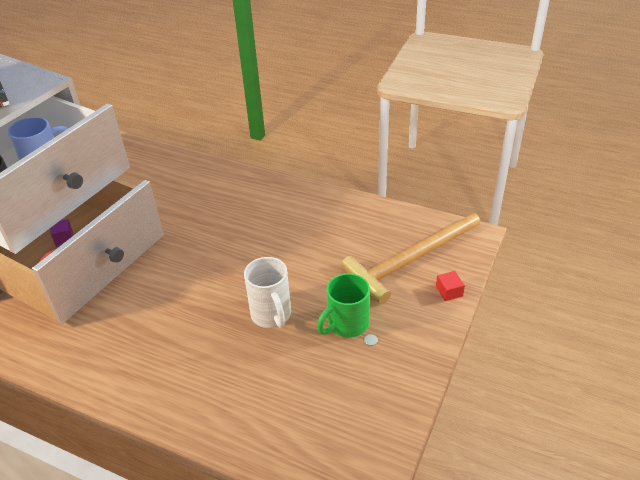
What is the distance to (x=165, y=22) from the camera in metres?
3.450

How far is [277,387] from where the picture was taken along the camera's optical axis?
40.97 inches

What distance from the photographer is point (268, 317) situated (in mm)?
1111

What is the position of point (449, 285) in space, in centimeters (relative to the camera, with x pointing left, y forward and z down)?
(-22.2, 114.5, 7.8)

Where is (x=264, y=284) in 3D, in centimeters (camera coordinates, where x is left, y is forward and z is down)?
(9.6, 115.2, 7.7)

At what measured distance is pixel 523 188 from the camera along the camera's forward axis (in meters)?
2.343

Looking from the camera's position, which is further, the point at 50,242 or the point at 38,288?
the point at 50,242

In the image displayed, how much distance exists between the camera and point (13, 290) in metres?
1.170

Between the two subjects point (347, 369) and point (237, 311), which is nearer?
point (347, 369)

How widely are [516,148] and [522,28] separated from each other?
1154 millimetres

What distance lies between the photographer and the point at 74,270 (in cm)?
111.7

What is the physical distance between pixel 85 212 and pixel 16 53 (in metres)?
2.318

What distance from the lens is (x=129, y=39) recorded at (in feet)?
10.898

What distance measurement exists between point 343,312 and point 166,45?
8.404ft

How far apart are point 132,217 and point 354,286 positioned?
0.420 metres

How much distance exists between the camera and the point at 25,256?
126.3cm
